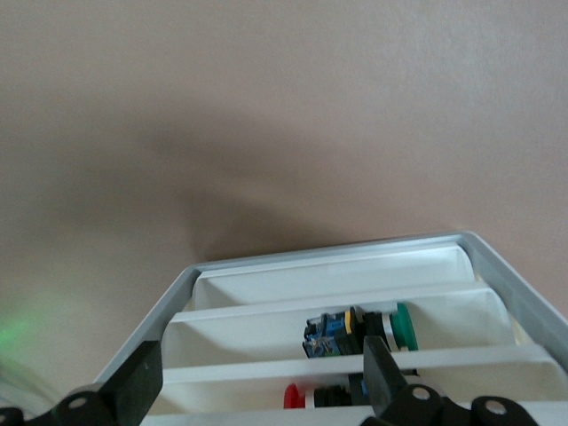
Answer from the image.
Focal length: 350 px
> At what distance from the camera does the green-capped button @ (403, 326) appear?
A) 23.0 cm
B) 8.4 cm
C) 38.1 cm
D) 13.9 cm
A
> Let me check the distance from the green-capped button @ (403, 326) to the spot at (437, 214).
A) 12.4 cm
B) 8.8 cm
A
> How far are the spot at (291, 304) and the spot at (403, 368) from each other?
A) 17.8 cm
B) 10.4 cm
B
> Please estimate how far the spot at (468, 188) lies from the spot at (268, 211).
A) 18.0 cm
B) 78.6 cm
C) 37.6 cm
A
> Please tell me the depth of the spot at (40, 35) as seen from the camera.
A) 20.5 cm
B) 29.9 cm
B
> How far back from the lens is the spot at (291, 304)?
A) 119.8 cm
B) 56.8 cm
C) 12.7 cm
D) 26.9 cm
D
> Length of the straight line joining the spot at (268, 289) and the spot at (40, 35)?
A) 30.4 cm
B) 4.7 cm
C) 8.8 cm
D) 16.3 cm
A
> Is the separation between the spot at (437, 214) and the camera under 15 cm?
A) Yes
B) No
B
